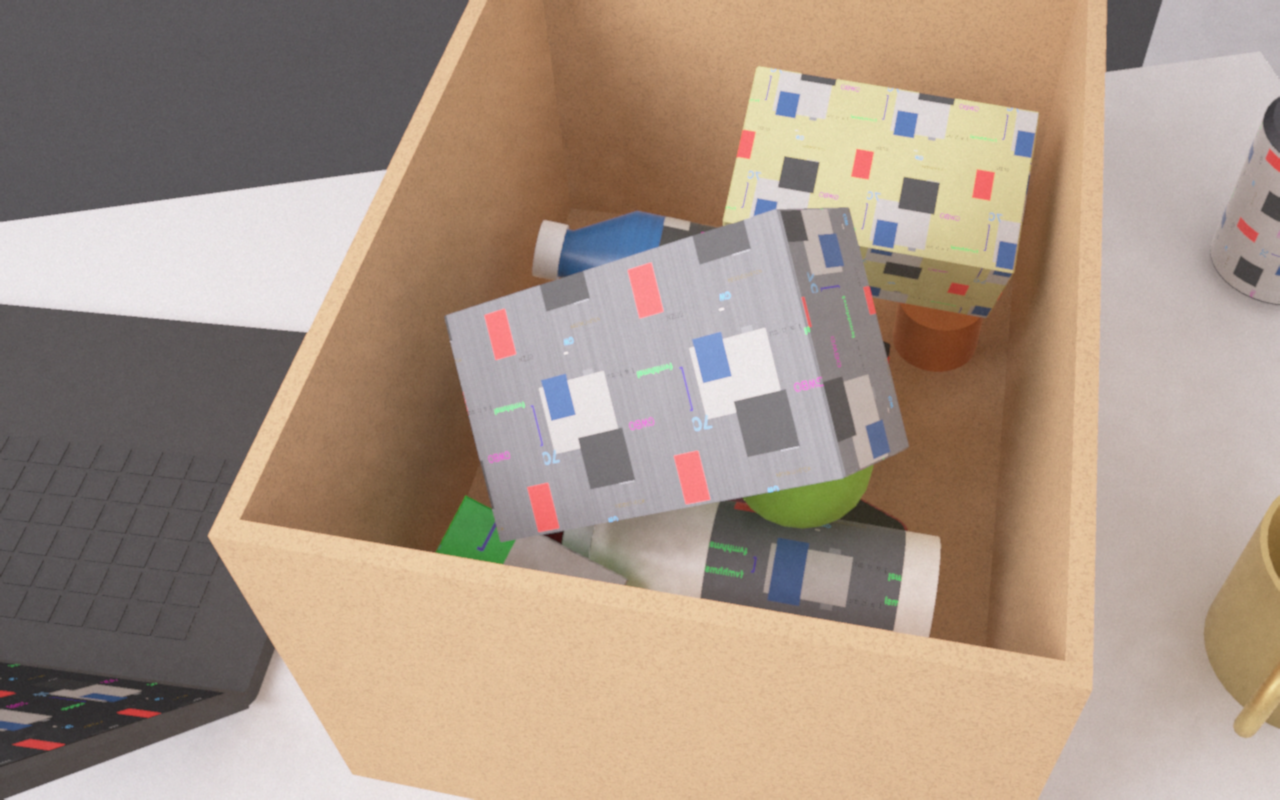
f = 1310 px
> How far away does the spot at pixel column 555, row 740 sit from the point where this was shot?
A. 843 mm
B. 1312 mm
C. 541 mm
C
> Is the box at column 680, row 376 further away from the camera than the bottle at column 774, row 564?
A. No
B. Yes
A
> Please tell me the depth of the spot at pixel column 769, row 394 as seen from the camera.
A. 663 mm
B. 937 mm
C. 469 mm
C
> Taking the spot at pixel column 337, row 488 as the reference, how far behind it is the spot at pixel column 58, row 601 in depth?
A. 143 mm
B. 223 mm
A
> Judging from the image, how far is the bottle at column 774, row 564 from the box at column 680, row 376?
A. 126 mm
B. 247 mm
A
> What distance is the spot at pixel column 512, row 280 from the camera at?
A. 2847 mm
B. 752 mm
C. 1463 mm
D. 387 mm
B
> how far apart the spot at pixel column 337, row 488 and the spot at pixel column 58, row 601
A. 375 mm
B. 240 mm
B
